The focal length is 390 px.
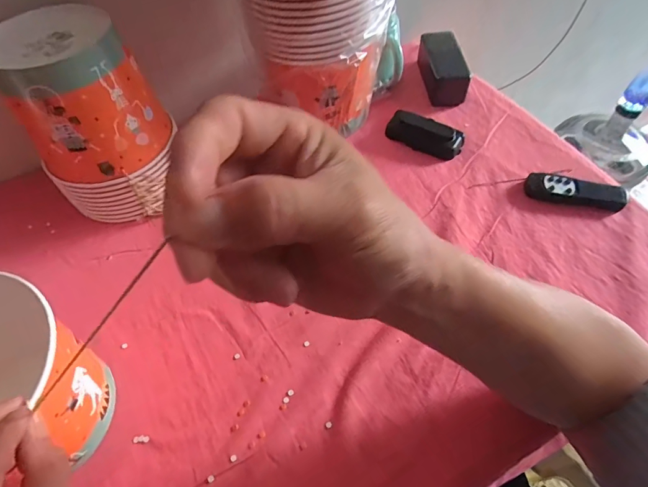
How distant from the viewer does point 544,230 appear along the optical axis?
47.4cm

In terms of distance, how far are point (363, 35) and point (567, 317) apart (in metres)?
0.349

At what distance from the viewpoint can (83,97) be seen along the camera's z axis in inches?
15.29

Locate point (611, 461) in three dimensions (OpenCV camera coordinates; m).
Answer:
(0.189, 0.143, 0.258)

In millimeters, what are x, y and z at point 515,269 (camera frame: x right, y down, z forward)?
(220, 30, 450)

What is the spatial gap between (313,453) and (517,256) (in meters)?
0.311

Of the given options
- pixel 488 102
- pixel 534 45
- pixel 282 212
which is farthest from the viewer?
pixel 534 45

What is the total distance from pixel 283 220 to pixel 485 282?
142 millimetres

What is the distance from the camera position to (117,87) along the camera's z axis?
0.408 m

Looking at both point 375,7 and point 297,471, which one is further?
point 375,7

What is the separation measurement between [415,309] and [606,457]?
7.27 inches

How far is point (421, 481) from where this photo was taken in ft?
1.087

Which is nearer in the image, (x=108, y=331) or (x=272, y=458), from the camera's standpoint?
(x=272, y=458)

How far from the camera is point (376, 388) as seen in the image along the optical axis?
38.0 cm

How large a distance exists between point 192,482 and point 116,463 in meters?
0.073

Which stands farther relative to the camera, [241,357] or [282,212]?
[241,357]

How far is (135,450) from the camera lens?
0.357 m

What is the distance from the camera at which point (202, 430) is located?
364mm

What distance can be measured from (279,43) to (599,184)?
43.5cm

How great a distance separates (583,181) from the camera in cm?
50.4

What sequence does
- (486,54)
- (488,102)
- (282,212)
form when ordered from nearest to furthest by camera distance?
(282,212) → (488,102) → (486,54)

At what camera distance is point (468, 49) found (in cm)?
89.8

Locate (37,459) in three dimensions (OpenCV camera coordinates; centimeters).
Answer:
(-17.1, 12.9, 23.3)
